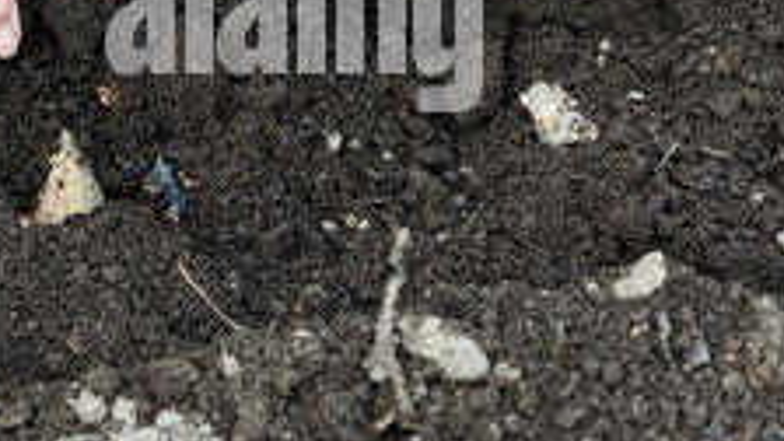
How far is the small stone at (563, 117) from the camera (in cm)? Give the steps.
Opposite edges: (533, 83), (579, 144)
Actual size: about 3.1 cm
Apparent size = sqrt((579 - 533)^2 + (144 - 83)^2) = 76 px
Focal length: about 1750 px
Distance from the camera = focal length * actual size / apparent size = 1750 * 3.1 / 76 = 71.4 cm
